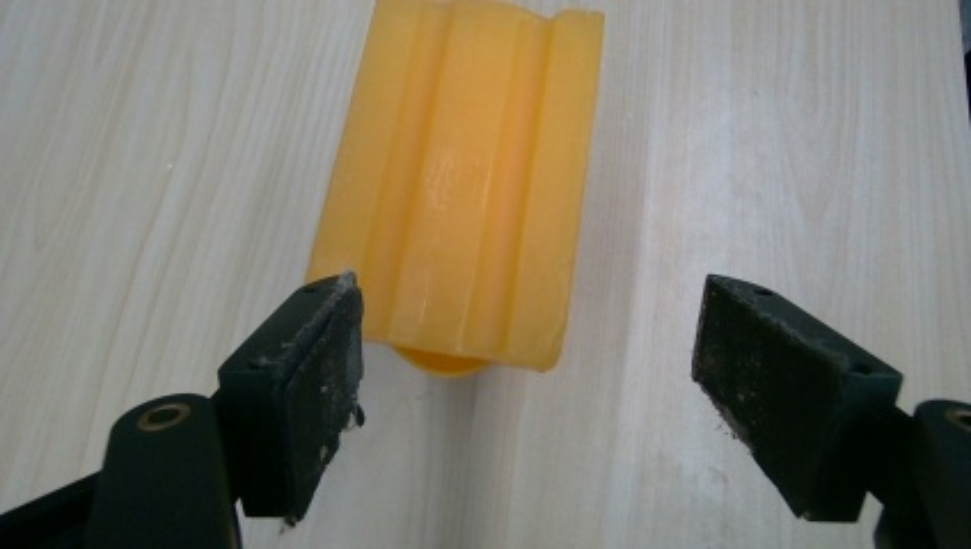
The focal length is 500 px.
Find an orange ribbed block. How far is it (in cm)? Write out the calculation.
Location: (450, 218)
Edges: (335, 169), (581, 201)
Span in pixels = √((581 − 335)² + (201 − 169)²) = 248 px
Real span ≈ 6.8 cm
Depth = focal length × real span ÷ span in pixels = 500 × 6.8 ÷ 248 = 13.7 cm
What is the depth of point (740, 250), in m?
0.217
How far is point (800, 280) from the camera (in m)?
0.213
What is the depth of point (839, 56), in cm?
23.6
